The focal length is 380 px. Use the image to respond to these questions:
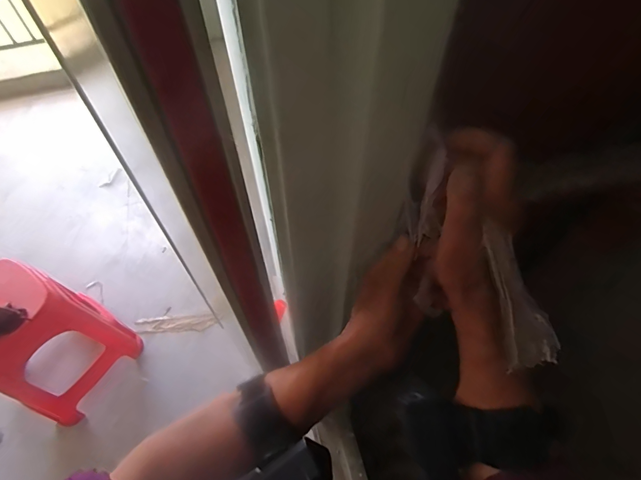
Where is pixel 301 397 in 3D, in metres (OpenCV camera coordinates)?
(-0.017, 0.129, 0.305)

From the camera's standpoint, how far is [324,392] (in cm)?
30.6

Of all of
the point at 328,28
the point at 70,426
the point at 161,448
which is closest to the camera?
the point at 328,28

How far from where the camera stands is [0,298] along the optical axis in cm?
94.5

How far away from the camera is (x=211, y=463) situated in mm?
302

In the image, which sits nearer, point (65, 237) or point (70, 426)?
point (70, 426)

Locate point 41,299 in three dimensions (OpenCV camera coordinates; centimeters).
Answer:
(-73.9, 15.7, 95.3)

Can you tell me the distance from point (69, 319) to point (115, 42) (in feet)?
3.506

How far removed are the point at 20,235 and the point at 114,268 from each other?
0.477 m

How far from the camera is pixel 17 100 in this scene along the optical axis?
196.3cm

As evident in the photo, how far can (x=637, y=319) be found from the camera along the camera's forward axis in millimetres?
1080

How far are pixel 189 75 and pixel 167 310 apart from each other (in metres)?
1.380

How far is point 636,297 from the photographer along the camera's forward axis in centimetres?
106.7

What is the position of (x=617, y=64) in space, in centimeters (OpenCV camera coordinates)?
(47.6, -28.3, 63.1)

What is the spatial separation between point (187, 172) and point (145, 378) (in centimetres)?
132.6

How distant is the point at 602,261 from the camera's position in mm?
1097

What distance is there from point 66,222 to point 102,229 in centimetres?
17.9

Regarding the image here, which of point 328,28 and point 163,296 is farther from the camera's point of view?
point 163,296

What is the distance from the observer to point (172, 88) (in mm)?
193

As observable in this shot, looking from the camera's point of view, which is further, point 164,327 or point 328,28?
point 164,327

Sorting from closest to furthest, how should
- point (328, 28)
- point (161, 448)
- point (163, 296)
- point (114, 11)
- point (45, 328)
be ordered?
point (114, 11) → point (328, 28) → point (161, 448) → point (45, 328) → point (163, 296)

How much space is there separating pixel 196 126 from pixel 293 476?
0.879 feet

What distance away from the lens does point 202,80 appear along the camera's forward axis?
0.201m
